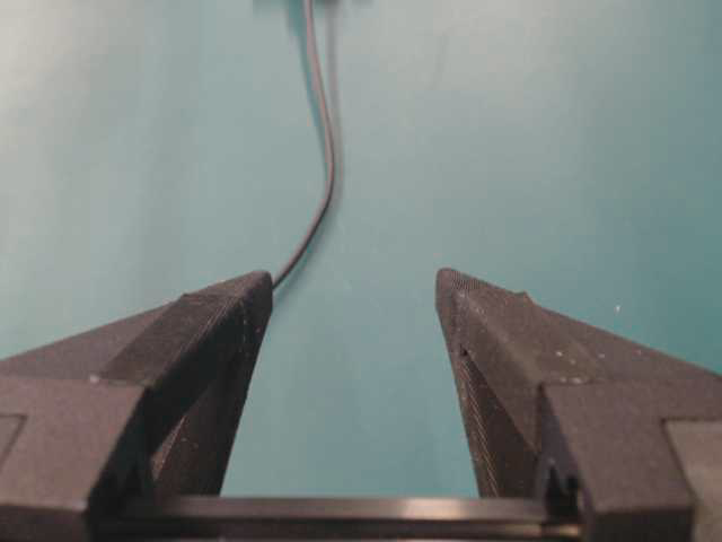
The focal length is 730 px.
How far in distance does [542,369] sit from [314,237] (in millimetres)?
235

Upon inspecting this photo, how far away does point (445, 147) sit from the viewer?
0.34 m

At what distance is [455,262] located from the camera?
1.006 ft

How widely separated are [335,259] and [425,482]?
0.10 m

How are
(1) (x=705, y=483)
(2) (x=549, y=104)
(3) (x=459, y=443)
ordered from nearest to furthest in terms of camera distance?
(1) (x=705, y=483)
(3) (x=459, y=443)
(2) (x=549, y=104)

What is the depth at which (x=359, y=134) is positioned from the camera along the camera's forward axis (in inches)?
13.76

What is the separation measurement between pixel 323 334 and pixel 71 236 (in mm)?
126

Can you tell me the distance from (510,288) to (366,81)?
138 millimetres

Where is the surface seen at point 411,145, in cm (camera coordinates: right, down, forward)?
(2.6, -6.4, 34.4)

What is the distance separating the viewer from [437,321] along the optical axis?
0.957 ft

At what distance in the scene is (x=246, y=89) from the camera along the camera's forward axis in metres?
0.37

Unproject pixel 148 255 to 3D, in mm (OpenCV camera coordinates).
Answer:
(-91, -11, 319)

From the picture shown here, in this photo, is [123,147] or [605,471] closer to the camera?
[605,471]

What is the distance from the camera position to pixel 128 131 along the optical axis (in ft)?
1.18

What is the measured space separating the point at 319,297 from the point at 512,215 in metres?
0.09

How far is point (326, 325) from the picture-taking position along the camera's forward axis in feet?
0.97

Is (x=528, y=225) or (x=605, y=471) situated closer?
(x=605, y=471)

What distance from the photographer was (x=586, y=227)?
0.31m

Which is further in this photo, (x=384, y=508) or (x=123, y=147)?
(x=123, y=147)

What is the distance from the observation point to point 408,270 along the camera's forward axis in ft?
1.00

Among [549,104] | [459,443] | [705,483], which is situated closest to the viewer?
[705,483]

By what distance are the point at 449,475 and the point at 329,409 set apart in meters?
0.05

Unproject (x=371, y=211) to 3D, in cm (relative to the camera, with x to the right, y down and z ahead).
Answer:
(0.7, -3.1, 32.4)
